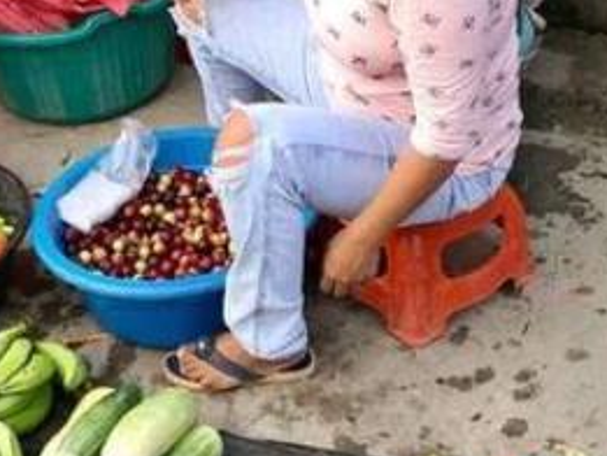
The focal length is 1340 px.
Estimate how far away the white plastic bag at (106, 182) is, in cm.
321.1
